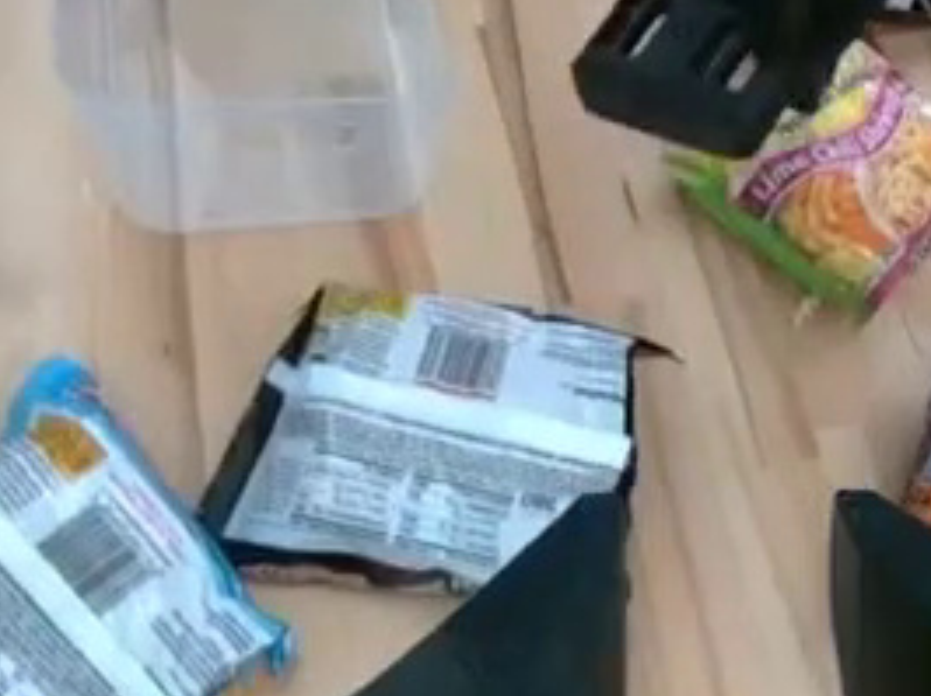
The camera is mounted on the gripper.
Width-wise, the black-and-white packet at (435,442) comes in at 0.132 m.
